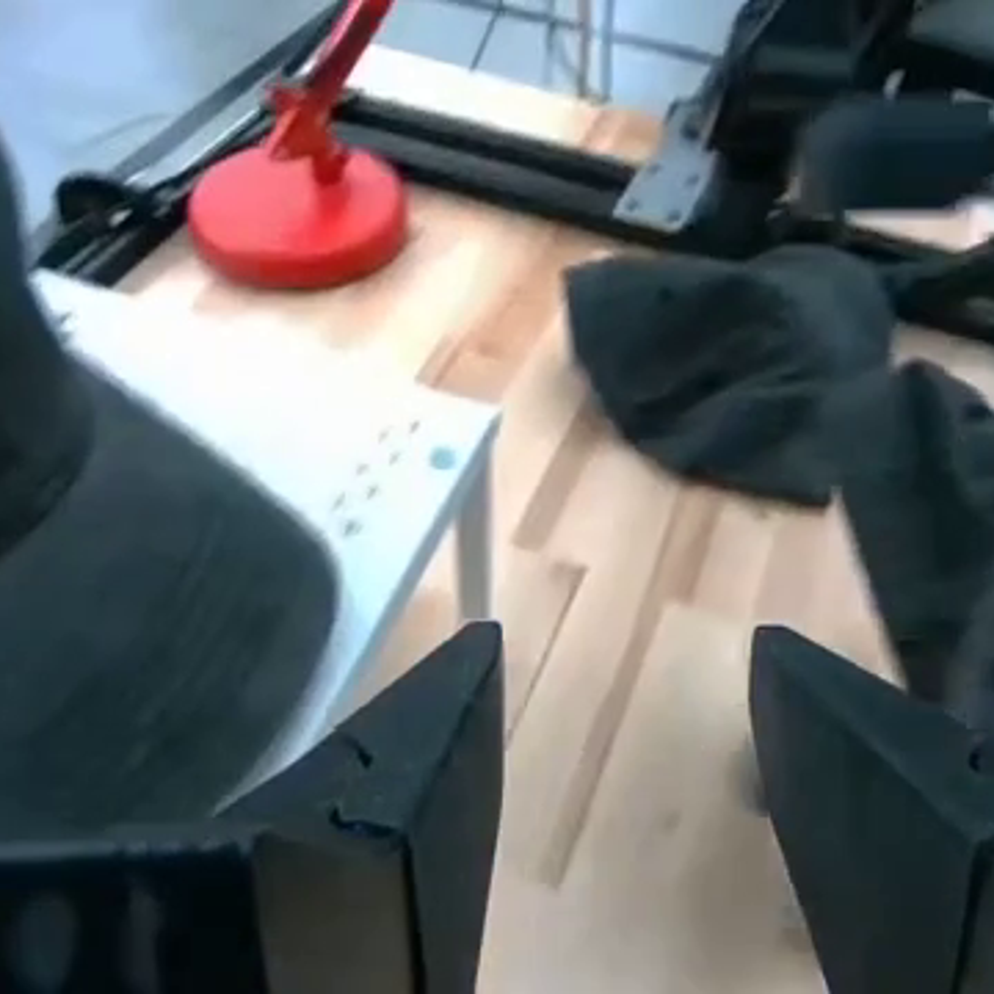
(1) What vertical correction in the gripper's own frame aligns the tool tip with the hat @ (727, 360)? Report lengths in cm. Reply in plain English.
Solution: It's 4 centimeters down.
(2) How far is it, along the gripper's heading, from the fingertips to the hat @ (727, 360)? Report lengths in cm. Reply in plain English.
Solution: 42 centimeters ahead.
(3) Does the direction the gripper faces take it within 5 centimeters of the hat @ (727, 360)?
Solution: Nope.
